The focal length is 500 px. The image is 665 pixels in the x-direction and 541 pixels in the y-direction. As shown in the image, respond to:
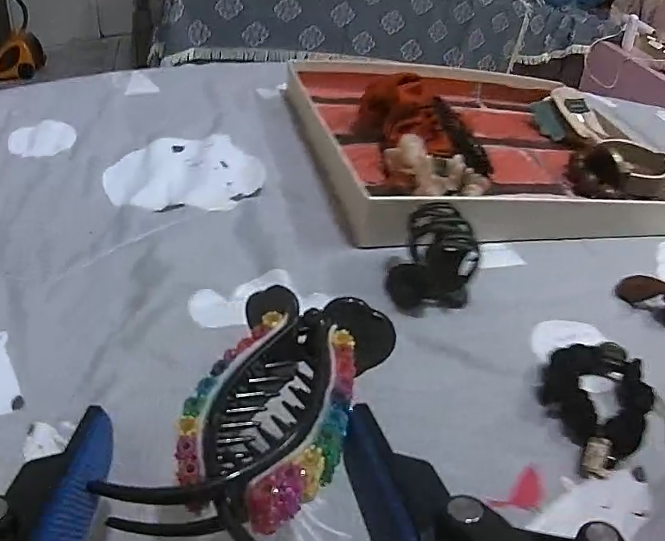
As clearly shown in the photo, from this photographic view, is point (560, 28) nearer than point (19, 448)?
No

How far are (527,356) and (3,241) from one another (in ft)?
0.99

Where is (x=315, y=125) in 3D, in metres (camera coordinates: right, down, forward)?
(-0.010, -0.104, 0.347)

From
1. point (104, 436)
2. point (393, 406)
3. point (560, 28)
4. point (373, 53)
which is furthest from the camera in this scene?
point (560, 28)

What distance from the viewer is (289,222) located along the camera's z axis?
0.966ft

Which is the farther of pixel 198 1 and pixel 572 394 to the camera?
pixel 198 1

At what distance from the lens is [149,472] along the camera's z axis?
16.8 cm

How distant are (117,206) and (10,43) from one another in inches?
115.52

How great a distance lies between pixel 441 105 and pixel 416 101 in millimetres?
21

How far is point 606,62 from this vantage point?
5.476 feet

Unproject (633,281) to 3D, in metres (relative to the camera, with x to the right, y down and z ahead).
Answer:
(0.204, 0.006, 0.288)

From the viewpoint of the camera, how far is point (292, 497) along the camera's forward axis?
9.4 centimetres

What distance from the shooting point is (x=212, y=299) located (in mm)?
239

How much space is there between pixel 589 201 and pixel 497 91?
244 millimetres

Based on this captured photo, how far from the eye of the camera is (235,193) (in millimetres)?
309

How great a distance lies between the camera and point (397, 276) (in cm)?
27.3

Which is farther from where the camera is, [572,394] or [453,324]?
[453,324]

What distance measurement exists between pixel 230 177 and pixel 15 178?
0.514 feet

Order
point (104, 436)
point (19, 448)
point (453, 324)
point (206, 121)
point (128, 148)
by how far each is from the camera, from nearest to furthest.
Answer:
point (104, 436), point (19, 448), point (453, 324), point (128, 148), point (206, 121)

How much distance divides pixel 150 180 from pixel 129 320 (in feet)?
0.41

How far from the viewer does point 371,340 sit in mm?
144

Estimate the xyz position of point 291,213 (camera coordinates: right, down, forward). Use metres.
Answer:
(-0.025, -0.035, 0.303)

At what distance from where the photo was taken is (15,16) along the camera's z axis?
234.7cm
